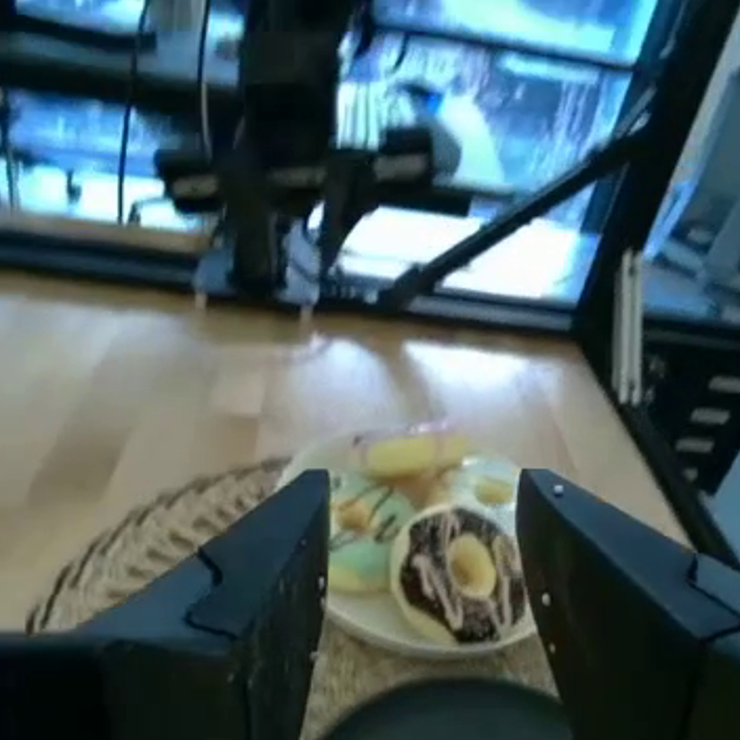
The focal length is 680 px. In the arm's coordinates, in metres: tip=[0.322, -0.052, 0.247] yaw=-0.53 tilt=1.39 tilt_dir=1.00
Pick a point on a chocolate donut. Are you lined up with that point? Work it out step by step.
Chocolate donut: at (457, 577)
Where the gripper would land, going straight down: below the image
Gap right in the image ~ 0.075 m
Gap up in the image ~ 0.184 m
Image right, in the arm's axes = (cos(yaw), sin(yaw)) = (cos(-0.53), sin(-0.53)) = (0.863, -0.506)
Image up, in the arm's axes = (-sin(yaw), cos(yaw)) = (0.506, 0.863)
Move = gap right * image right + gap up * image up = 0.075 * (0.863, -0.506) + 0.184 * (0.506, 0.863) = (0.158, 0.121) m
Target = tip + move = (0.322, -0.052) + (0.158, 0.121) = (0.480, 0.069) m
Length of the move = sqrt(0.158**2 + 0.121**2) = 0.199 m
Lined up (within 0.02 m)? 0.199 >= 0.02, so no
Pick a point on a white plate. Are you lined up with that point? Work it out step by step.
White plate: at (368, 617)
Where the gripper would land, going straight down: below the image
Gap right in the image ~ 0.031 m
Gap up in the image ~ 0.175 m
Image right, in the arm's axes = (cos(yaw), sin(yaw)) = (cos(-0.53), sin(-0.53)) = (0.863, -0.506)
Image up, in the arm's axes = (-sin(yaw), cos(yaw)) = (0.506, 0.863)
Move = gap right * image right + gap up * image up = 0.031 * (0.863, -0.506) + 0.175 * (0.506, 0.863) = (0.115, 0.135) m
Target = tip + move = (0.322, -0.052) + (0.115, 0.135) = (0.437, 0.083) m
Length of the move = sqrt(0.115**2 + 0.135**2) = 0.177 m
Lined up (within 0.02 m)? 0.177 >= 0.02, so no
